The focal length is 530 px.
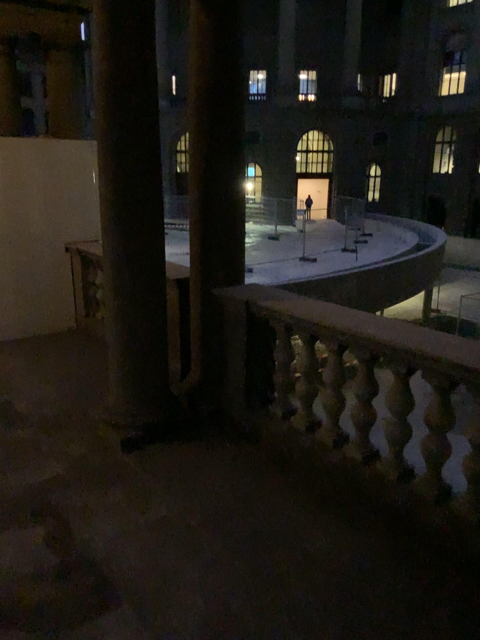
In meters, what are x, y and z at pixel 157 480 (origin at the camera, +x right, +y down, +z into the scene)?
(-0.49, 0.99, 3.16)

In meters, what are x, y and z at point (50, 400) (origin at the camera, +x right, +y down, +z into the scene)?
(-1.50, 0.69, 4.21)

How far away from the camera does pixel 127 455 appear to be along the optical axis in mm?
3432

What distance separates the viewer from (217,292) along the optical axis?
3781mm

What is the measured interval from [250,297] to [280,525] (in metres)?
1.40

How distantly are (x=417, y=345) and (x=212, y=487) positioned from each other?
1.45m

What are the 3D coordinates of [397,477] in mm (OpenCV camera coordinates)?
(835, 867, 2795)

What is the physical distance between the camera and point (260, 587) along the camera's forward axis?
235 centimetres

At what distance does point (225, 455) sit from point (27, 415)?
1599 millimetres

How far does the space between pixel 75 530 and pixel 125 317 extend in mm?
1305

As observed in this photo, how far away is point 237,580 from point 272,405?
1.30 meters

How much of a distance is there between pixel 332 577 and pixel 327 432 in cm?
89

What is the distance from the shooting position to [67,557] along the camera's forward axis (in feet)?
8.25

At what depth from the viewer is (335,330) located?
2.91 meters

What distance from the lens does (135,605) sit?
2.25m

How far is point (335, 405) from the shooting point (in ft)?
10.1

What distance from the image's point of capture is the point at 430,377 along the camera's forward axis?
251 centimetres

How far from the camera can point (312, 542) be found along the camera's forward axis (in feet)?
8.63
